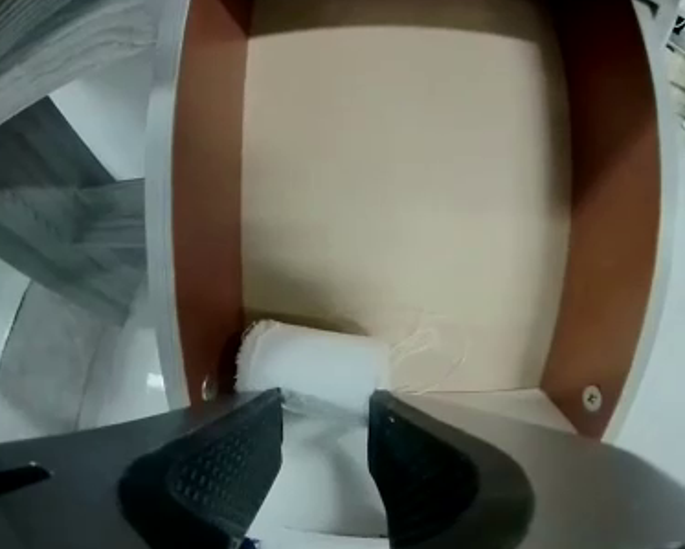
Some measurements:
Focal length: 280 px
**Question:** Checking: how far is the white roll located at (313, 362) from my camera right now?
**Answer:** around 0.097 metres

**Question:** Checking: how far is the open desk drawer located at (410, 144) from my camera right now?
**Answer:** around 0.113 metres

**Question:** Checking: how far is the point at (539, 59) from my camera right now?
**Answer:** around 0.096 metres

**Question:** Checking: how far is the point at (439, 252) from my camera right now?
**Answer:** around 0.123 metres

**Question:** Checking: how far is the point at (245, 133) from my camera right now?
**Answer:** around 0.116 metres

**Question:** Checking: how far is the point at (221, 461) from my camera right now?
**Answer:** around 0.063 metres

**Question:** how far is it the white roll located at (313, 362) to the open desk drawer located at (410, 144)
**Answer:** around 0.099 metres

